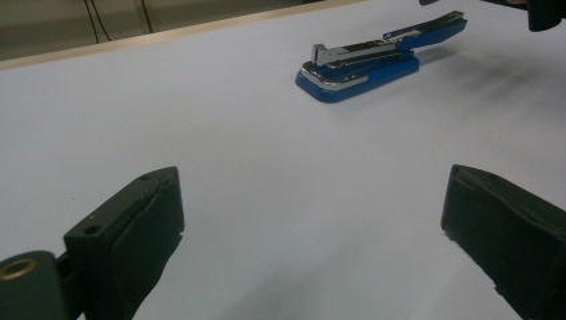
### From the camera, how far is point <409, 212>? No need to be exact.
173 mm

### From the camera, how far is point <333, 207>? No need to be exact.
175 mm

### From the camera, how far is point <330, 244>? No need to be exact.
157 mm

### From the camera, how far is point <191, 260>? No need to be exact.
149 mm

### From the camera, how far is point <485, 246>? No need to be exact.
77 mm

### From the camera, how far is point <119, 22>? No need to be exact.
1235 mm

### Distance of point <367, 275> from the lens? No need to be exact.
145 mm

